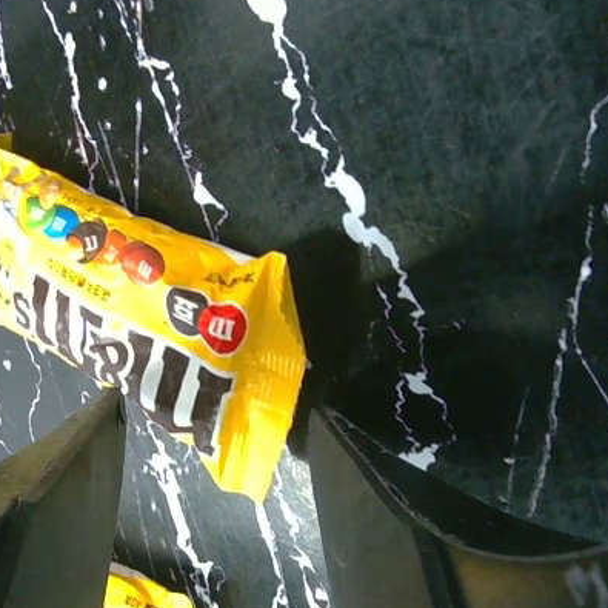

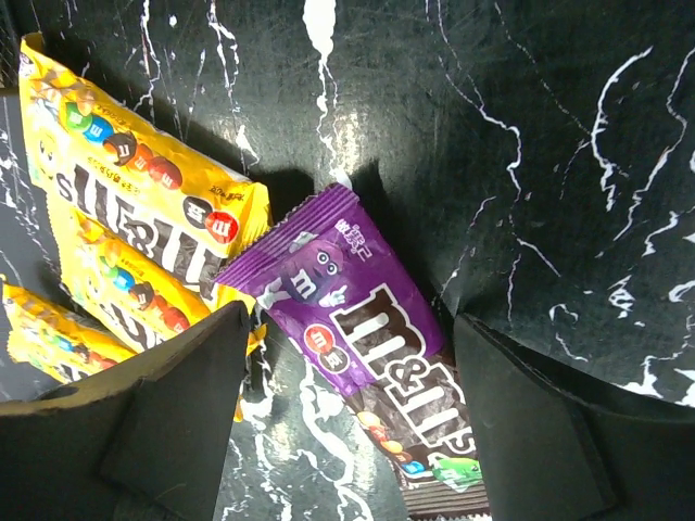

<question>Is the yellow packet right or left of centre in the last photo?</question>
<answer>left</answer>
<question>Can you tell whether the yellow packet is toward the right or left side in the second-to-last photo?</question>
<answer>left</answer>
